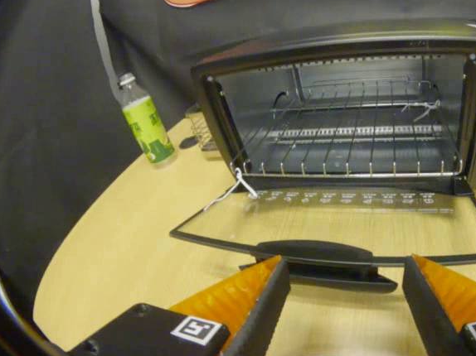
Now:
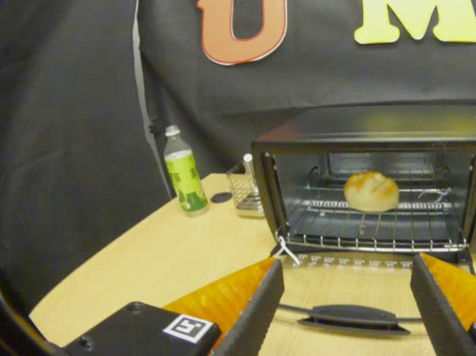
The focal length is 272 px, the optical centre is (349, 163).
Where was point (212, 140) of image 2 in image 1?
[180, 86]
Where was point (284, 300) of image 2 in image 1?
[250, 252]
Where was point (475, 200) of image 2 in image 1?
[472, 120]
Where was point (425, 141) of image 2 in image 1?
[403, 40]
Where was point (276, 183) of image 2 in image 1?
[225, 109]
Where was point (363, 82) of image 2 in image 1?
[336, 5]
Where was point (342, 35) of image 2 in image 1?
out of view
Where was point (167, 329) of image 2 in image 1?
on the gripper
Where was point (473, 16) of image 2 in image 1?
out of view
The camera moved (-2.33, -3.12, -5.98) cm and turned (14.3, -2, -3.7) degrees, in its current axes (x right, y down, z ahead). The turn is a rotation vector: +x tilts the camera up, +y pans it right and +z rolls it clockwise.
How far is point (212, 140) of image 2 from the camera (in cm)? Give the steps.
Match in image 1: (180, 86)
Lens distortion: too large to triangulate
Estimated depth ≈ 71.7 cm
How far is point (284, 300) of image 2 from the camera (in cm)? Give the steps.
Match in image 1: (250, 252)
Lens distortion: too large to triangulate
Estimated depth ≈ 27.9 cm
